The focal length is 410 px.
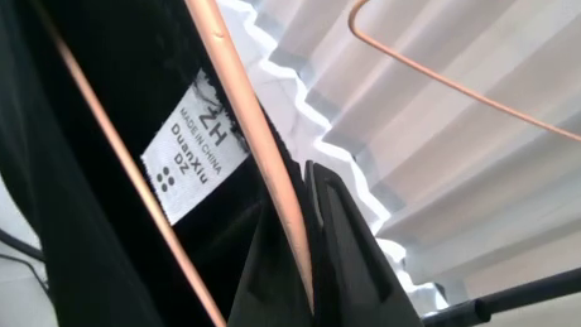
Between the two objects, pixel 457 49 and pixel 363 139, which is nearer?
pixel 457 49

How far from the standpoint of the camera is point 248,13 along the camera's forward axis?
5.560 ft

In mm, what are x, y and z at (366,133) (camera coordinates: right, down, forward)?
(273, -107, 1493)

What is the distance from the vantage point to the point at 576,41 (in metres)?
0.91

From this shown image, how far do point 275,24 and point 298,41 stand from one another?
5.43 inches

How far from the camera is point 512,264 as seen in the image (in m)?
1.17

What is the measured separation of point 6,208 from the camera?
92.5cm

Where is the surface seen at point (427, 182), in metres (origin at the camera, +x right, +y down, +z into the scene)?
(0.437, 0.062, 1.328)

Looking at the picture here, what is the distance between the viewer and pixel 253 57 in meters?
1.64

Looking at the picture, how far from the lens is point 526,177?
1071mm

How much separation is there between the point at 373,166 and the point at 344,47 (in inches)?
16.85

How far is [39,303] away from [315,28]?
1.23 metres

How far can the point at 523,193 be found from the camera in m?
1.09

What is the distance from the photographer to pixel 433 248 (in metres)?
1.33

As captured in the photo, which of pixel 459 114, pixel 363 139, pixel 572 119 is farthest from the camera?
pixel 363 139

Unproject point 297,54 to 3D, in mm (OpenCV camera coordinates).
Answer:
(26, -418, 1613)

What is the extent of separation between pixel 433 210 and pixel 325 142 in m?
0.48

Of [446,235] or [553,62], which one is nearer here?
[553,62]

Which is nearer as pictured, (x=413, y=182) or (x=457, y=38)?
(x=457, y=38)

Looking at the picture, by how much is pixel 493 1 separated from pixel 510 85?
0.664 feet

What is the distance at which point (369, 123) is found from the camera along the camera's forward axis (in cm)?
146.1

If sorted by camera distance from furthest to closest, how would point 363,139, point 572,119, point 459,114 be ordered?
point 363,139, point 459,114, point 572,119

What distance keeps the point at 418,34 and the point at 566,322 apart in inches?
34.89
